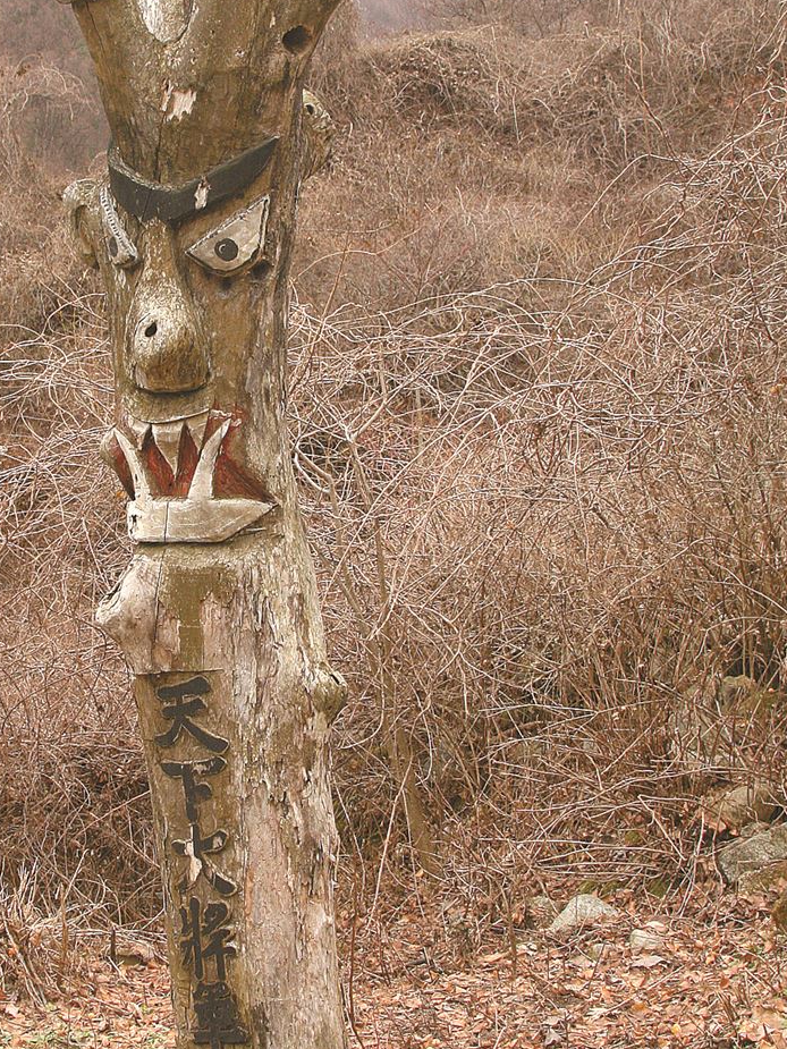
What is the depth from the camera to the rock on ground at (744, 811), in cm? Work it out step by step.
Opposite edges: (702, 820), (776, 796)
Physical size across the view ≈ 29.0 cm
Size in the image = √((776 − 702)² + (820 − 796)²) = 78 px
Focal length ≈ 1380 px
Depth = focal length × physical size / size in the image = 1380 × 29.0 / 78 = 513.1 cm
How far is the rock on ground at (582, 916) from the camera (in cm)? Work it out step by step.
Opposite edges: (547, 931), (617, 911)
Physical size across the view ≈ 26.2 cm
Size in the image = √((617 − 547)² + (931 − 911)²) = 73 px
Depth = focal length × physical size / size in the image = 1380 × 26.2 / 73 = 495.3 cm
